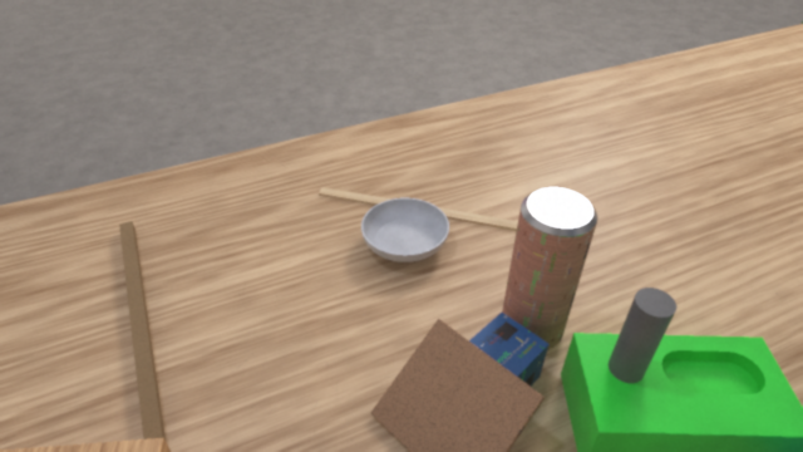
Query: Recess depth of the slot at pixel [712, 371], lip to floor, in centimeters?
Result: 1.1
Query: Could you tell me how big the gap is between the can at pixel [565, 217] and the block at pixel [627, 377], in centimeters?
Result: 2.1
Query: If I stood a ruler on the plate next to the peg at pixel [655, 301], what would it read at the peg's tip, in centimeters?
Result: 6.9
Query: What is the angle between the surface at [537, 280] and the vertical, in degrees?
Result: 0
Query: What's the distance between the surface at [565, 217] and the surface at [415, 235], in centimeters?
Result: 20.5
